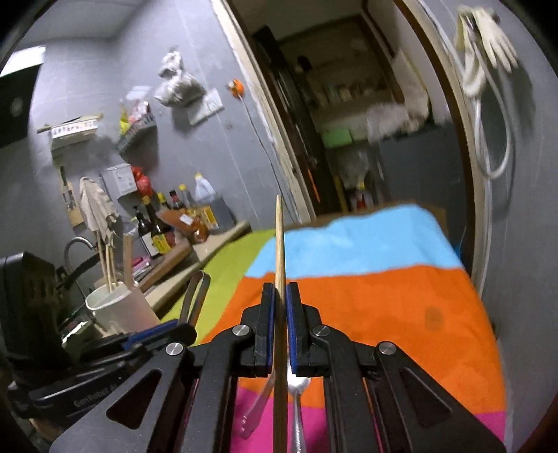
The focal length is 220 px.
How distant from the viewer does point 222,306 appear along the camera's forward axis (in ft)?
1.097

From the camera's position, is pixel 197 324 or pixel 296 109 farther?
pixel 296 109

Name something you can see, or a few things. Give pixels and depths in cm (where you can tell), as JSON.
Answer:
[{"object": "doorway", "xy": [349, 105], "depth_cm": 158.9}, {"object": "gloves", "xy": [488, 45]}]

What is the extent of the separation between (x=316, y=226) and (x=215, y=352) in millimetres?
434

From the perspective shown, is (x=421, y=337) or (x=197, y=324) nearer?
(x=421, y=337)

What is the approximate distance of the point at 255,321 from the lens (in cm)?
8.9

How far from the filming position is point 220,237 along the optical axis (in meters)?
0.793

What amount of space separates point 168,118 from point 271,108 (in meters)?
0.491

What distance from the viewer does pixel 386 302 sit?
0.214m

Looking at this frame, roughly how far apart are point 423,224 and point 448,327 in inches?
8.37

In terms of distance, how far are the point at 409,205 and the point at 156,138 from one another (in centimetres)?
106.3

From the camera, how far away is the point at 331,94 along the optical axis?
1591mm

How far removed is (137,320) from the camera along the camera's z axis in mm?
196

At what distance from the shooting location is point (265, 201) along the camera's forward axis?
2.668 feet

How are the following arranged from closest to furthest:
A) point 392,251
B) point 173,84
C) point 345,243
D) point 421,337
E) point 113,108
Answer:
point 421,337, point 392,251, point 345,243, point 173,84, point 113,108

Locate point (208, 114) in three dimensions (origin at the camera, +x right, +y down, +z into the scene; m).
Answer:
(-0.268, -0.464, 0.722)

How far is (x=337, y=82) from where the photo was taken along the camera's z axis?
152.5 cm

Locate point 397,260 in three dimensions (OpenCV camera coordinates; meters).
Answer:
(0.168, 0.039, 0.263)
